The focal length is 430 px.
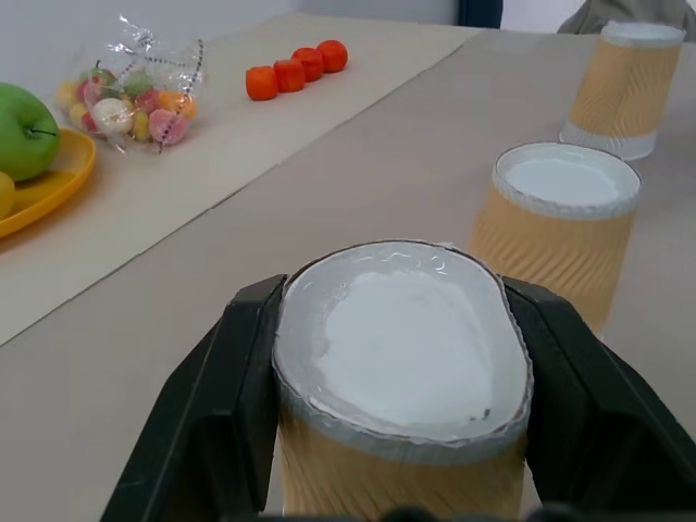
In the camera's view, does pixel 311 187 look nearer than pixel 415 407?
No

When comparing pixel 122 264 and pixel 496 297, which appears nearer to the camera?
pixel 496 297

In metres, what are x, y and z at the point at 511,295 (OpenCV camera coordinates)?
(0.032, 0.006, 0.083)

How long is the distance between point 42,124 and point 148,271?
0.598 ft

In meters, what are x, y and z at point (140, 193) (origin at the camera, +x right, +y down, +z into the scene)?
(-0.168, -0.057, 0.348)

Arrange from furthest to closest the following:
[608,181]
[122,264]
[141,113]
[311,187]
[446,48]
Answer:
[446,48], [141,113], [311,187], [122,264], [608,181]

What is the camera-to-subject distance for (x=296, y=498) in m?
0.076

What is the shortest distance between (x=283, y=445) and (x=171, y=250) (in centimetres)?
24.0

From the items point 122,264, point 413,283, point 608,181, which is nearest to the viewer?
point 413,283

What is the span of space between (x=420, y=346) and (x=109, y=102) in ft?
1.376

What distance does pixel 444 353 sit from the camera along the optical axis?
7.3cm

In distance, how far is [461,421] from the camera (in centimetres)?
6.3

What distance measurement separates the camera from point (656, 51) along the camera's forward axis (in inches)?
11.52

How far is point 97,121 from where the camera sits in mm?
383

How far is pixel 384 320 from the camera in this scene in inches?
3.15

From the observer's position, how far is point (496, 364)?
0.230 feet

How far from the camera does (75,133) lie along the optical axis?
0.384m

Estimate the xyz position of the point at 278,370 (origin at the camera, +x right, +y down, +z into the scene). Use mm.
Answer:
(-11, 18, 71)

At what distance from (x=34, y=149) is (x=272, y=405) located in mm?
371

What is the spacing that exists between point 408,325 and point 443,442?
23 millimetres

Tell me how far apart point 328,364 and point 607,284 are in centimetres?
15.5

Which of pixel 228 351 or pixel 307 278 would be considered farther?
pixel 307 278

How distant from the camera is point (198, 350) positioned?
68mm
